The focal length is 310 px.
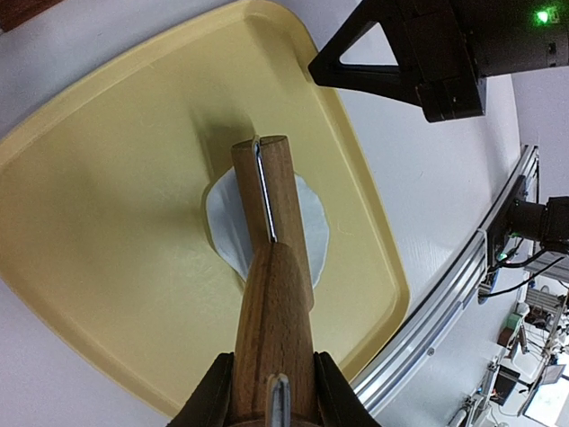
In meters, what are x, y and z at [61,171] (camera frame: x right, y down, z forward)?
(-0.110, -0.020, 0.122)

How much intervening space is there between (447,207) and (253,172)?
10.68 inches

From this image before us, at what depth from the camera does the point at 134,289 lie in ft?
0.501

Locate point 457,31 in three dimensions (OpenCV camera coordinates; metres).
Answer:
(0.064, -0.067, 0.087)

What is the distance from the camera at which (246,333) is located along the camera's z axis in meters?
0.086

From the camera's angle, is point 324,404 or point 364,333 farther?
point 364,333

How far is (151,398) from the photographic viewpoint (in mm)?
167

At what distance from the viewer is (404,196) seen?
0.880 ft

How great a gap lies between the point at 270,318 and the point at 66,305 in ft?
0.402

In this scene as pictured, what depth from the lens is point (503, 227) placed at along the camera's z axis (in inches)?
16.02

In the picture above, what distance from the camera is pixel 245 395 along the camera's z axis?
0.212ft

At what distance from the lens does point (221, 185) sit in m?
0.168

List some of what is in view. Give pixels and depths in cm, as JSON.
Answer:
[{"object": "roller", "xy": [271, 200], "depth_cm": 14.2}]

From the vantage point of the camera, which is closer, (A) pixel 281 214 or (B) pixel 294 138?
(A) pixel 281 214

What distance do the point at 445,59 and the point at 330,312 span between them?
20.0cm

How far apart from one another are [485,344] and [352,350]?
48.8 centimetres

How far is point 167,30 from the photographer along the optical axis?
5.39 inches

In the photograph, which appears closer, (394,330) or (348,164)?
(348,164)
